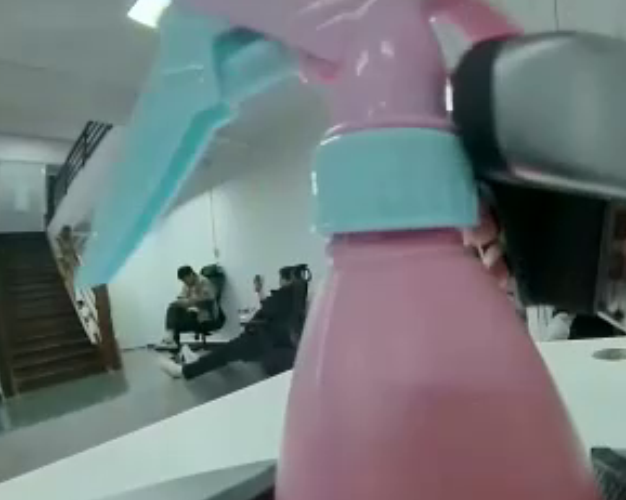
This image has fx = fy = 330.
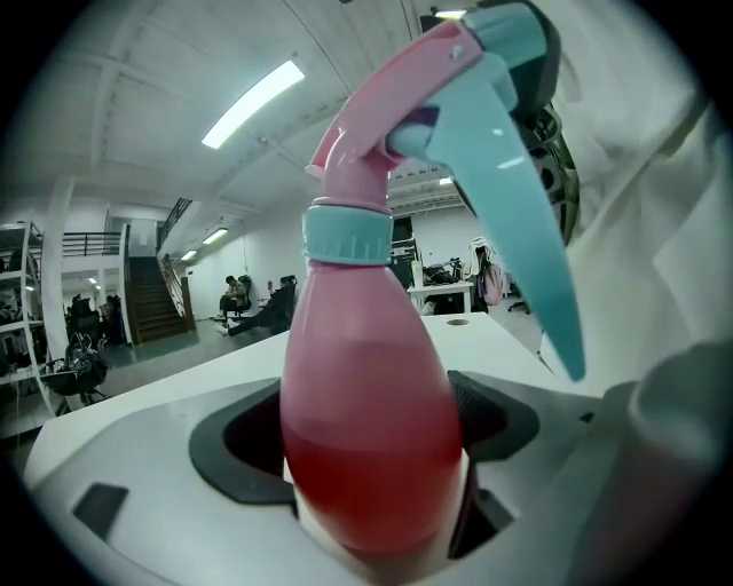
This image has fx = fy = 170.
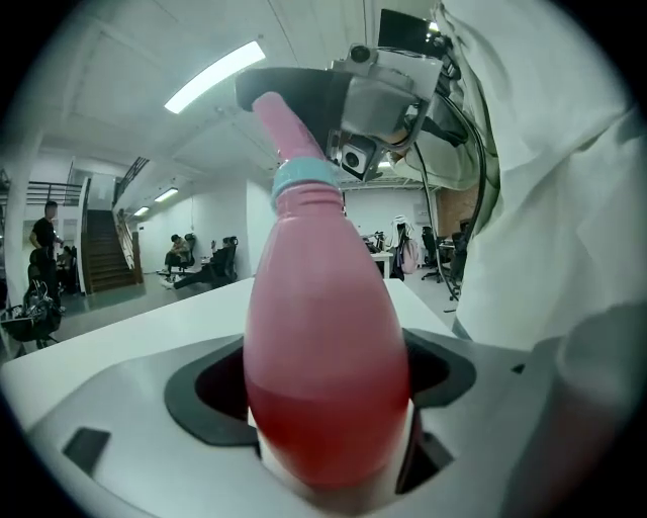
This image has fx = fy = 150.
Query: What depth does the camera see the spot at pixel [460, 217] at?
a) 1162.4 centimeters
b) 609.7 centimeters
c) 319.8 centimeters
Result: c
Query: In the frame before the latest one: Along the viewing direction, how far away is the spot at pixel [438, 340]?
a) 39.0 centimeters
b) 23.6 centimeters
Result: a
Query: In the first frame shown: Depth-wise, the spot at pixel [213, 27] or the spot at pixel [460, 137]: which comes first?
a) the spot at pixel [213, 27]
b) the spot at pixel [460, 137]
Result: b
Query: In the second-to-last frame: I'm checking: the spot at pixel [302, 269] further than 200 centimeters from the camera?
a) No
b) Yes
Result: b
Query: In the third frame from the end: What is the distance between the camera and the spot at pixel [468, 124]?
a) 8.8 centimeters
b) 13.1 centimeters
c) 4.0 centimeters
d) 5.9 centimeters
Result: d
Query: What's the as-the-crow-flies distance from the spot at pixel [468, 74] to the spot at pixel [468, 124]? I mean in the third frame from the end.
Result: 1.0 centimeters
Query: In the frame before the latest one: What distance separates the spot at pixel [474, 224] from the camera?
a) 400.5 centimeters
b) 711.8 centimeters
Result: a
